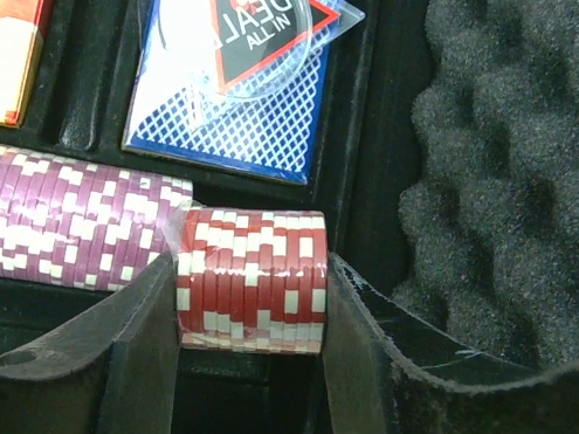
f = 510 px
For this image, determine the depth of the point at [45, 80]. [millimeters]
=> 161 millimetres
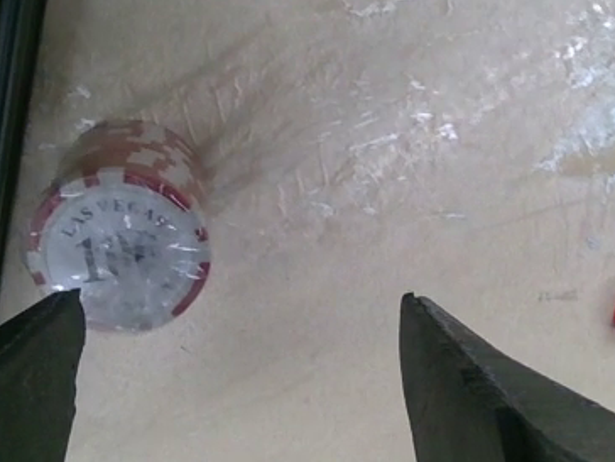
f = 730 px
For this image, determine the depth of the point at [274, 51]. [millimeters]
=> 181 millimetres
